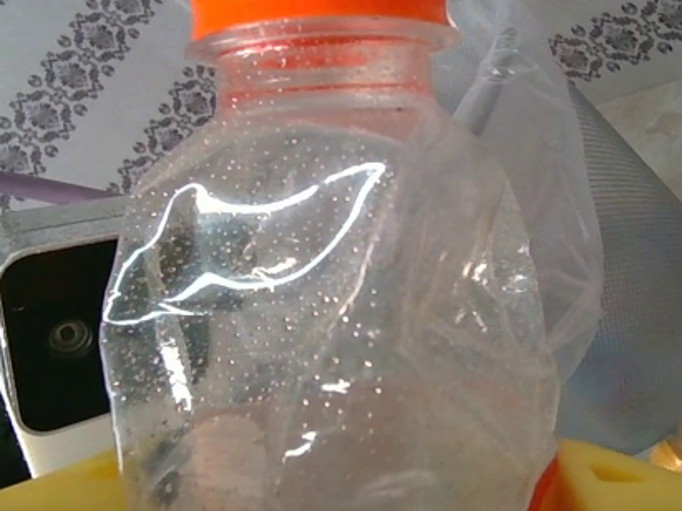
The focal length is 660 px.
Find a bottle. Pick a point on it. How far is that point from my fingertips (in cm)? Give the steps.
Where the fingertips would meet: pixel (368, 472), depth ≈ 9.3 cm
Bottle: pixel (332, 380), depth ≈ 5.9 cm
Forward = object depth − fingertip depth = 5.9 − 9.3 = -3.4 cm
Right of the fingertips ≈ -0.3 cm
Down from the fingertips ≈ -2.1 cm
Straight-line distance = √(forward² + right² + down²) = √((-3.4)² + (-0.3)² + (-2.1)²) = 4.0 cm
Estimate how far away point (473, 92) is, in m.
0.306
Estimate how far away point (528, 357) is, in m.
0.071
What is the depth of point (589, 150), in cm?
36.5
